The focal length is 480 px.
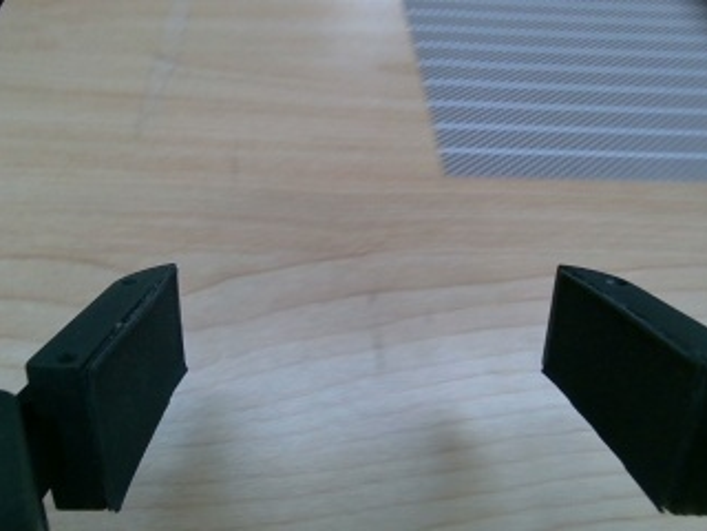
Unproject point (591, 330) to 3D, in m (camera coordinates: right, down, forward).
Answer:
(0.040, 0.011, 0.084)

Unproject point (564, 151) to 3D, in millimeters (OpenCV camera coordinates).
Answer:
(79, -43, 186)

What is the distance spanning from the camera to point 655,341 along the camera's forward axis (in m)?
0.072

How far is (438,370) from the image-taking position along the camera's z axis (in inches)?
5.31

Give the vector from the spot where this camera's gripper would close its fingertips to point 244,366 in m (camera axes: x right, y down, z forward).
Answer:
(-0.032, 0.021, 0.015)

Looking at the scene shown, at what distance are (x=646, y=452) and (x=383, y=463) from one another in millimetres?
62

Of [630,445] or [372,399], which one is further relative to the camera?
[372,399]

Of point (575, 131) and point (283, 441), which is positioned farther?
point (575, 131)

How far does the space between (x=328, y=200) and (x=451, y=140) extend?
56mm

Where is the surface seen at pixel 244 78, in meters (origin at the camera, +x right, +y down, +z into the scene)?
(-0.044, -0.074, 0.187)

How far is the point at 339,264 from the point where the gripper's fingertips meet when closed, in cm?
3.7

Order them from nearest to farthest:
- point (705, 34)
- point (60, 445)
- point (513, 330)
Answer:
point (60, 445) → point (513, 330) → point (705, 34)

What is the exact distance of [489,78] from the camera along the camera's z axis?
203 mm

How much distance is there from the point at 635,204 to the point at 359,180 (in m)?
0.099

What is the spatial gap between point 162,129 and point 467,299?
0.121 m

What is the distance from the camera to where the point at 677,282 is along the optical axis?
16.0cm

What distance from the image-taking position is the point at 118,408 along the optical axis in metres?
0.066

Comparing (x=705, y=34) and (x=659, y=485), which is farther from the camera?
(x=705, y=34)

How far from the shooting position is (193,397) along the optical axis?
0.400ft

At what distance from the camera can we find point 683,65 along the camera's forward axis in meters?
0.222

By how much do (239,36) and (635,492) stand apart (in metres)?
0.209

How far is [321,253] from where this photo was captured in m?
0.149

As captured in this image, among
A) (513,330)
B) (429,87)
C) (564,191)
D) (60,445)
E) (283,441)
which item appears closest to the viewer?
(60,445)

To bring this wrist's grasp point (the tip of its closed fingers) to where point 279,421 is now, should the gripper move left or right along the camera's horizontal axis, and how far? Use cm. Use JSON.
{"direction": "left", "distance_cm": 2.2}

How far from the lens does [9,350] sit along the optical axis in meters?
0.121

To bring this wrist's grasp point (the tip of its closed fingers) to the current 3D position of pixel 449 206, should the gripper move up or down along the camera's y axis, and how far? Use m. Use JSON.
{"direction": "up", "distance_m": 0.026}

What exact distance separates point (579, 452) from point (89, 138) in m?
0.182
